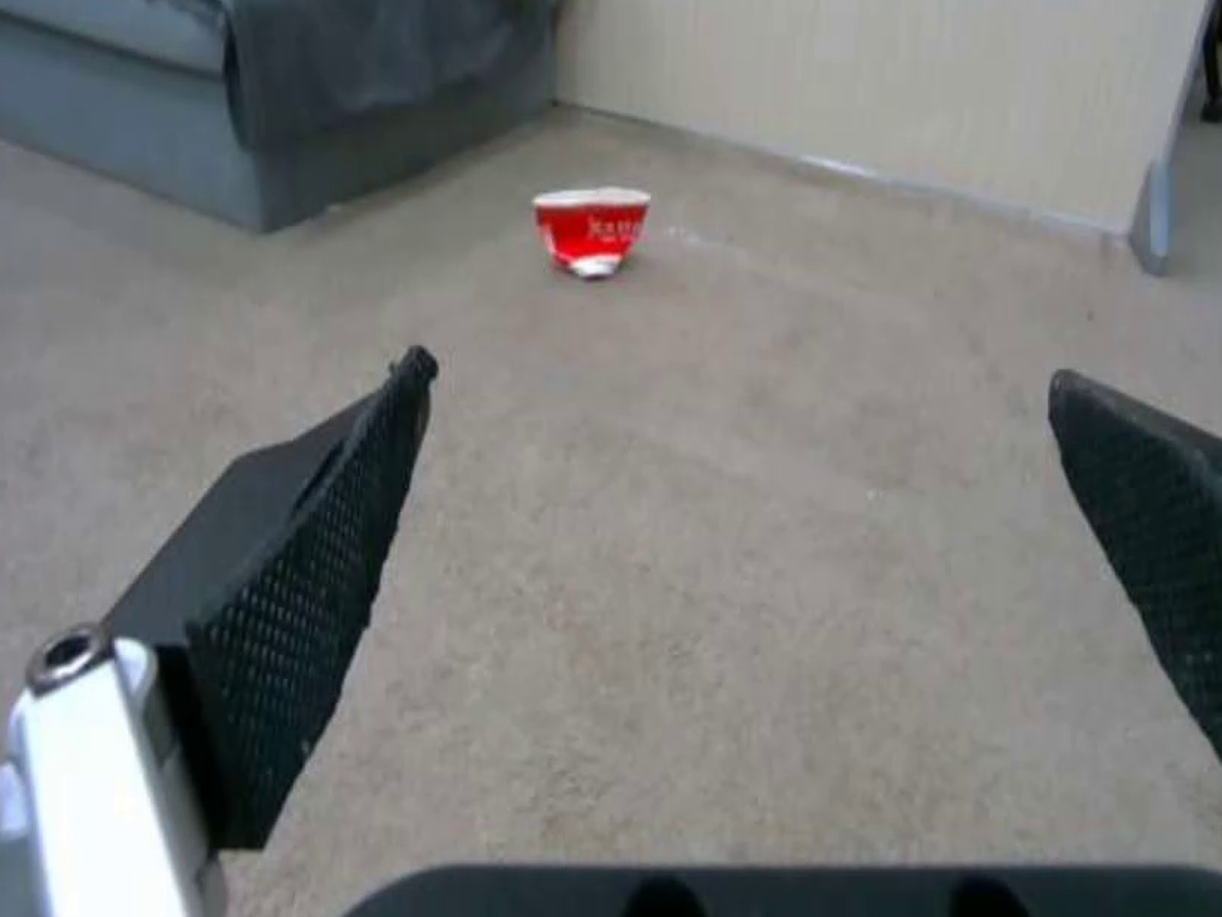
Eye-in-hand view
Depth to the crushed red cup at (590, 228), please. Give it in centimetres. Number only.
99.0
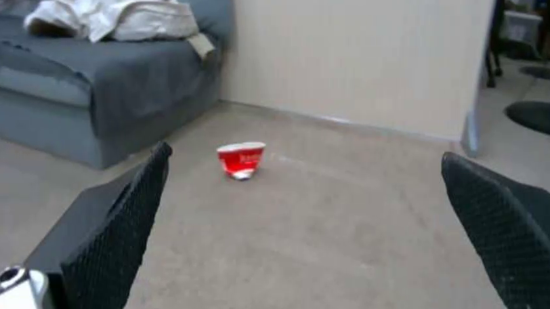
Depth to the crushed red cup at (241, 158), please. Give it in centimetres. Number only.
105.9
